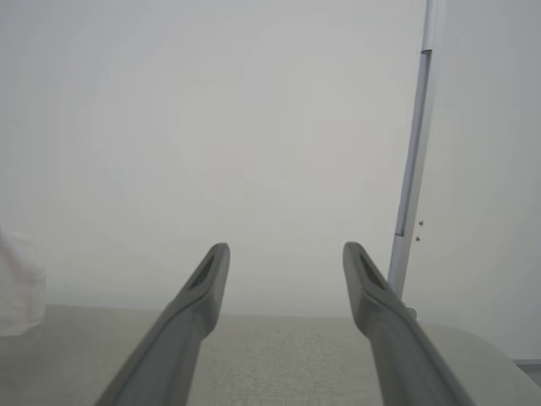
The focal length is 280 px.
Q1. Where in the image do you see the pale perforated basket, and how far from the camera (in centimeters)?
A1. Not in the image

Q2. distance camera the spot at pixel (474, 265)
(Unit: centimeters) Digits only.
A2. 64.6

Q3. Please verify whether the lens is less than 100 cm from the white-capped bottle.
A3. White-capped bottle not found

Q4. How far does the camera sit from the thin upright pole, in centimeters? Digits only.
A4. 58.1

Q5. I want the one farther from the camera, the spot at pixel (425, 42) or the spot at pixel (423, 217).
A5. spot at pixel (423, 217)

